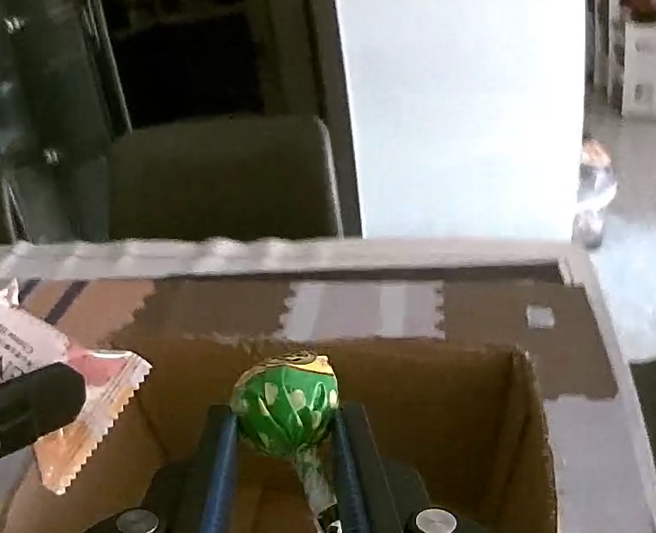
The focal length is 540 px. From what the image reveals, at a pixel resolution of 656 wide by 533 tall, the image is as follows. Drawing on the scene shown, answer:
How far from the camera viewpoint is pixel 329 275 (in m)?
0.598

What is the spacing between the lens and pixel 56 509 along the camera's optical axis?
0.226 m

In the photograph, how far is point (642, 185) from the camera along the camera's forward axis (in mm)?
2248

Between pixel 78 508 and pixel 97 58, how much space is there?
61.70 inches

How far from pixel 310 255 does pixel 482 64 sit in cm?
84.0

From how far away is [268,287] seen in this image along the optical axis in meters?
0.589

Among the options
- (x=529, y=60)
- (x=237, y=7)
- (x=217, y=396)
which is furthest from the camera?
(x=237, y=7)

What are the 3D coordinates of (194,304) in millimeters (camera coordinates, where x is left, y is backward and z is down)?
(146, -577, 41)

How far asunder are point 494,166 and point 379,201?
12.93 inches

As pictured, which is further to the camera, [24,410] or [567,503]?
[567,503]

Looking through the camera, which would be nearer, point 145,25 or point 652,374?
point 652,374

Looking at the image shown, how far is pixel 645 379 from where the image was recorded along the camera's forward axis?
26.70 inches

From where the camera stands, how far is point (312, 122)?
738 mm

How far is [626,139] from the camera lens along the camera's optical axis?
2.707m

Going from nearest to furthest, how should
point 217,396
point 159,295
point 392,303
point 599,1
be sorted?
point 217,396 < point 392,303 < point 159,295 < point 599,1

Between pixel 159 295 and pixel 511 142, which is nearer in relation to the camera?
pixel 159 295

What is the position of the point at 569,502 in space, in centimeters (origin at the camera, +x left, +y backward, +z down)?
(-17.3, -32.6, 16.4)

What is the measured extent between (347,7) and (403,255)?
0.828m

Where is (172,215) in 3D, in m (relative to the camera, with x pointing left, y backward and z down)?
(0.236, -0.793, -0.079)

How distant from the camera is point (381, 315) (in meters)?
0.529

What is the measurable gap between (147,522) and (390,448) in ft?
0.828

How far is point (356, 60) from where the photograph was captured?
1.253m

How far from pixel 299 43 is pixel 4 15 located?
104.3 cm
